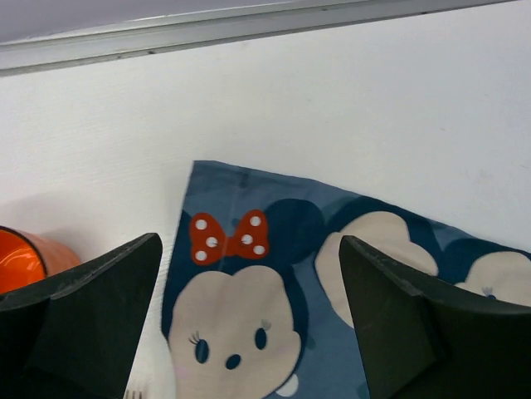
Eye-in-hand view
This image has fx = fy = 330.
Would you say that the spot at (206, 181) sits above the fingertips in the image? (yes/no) yes
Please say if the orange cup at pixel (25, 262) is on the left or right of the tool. left
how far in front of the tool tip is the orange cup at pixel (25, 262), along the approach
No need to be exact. ~0.06 m
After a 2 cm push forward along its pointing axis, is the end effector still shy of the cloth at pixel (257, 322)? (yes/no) yes
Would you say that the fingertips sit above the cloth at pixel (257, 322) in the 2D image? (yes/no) yes
